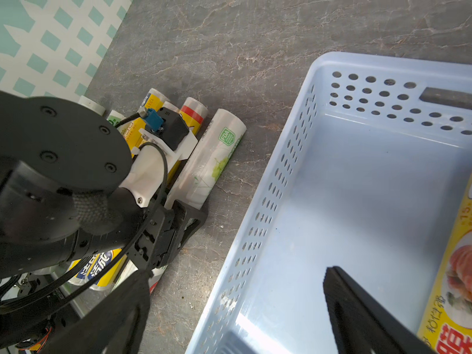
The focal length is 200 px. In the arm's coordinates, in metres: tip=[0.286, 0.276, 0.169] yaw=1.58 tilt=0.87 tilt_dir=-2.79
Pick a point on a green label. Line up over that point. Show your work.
Green label: pixel (226, 135)
Where the gripper would land: (286, 262)
Error right in the picture ≈ -0.064 m
Error up in the picture ≈ 0.152 m
Picture right, in the arm's axes = (cos(yaw), sin(yaw)) = (cos(1.58), sin(1.58)) = (-0.009, 1.000)
Picture up, in the arm's axes = (-sin(yaw), cos(yaw)) = (-1.000, -0.009)
Move = error right × picture right + error up × picture up = -0.064 × (-0.009, 1.000) + 0.152 × (-1.000, -0.009) = (-0.151, -0.065) m
Goal = tip + move = (0.286, 0.276) + (-0.151, -0.065) = (0.135, 0.211) m
Distance to move = √((-0.151)² + (-0.065)²) = 0.164 m
Lined up before the move (within 0.02 m)? 0.164 ≥ 0.02, so no
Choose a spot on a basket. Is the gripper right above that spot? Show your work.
Basket: pixel (358, 196)
Where the gripper would land: (286, 262)
Error right in the picture ≈ 0.087 m
Error up in the picture ≈ 0.067 m
Picture right, in the arm's axes = (cos(yaw), sin(yaw)) = (cos(1.58), sin(1.58)) = (-0.009, 1.000)
Picture up, in the arm's axes = (-sin(yaw), cos(yaw)) = (-1.000, -0.009)
Move = error right × picture right + error up × picture up = 0.087 × (-0.009, 1.000) + 0.067 × (-1.000, -0.009) = (-0.068, 0.086) m
Goal = tip + move = (0.286, 0.276) + (-0.068, 0.086) = (0.218, 0.362) m
Distance to move = √((-0.068)² + 0.086²) = 0.110 m
Lined up (within 0.02 m)? 0.110 ≥ 0.02, so no
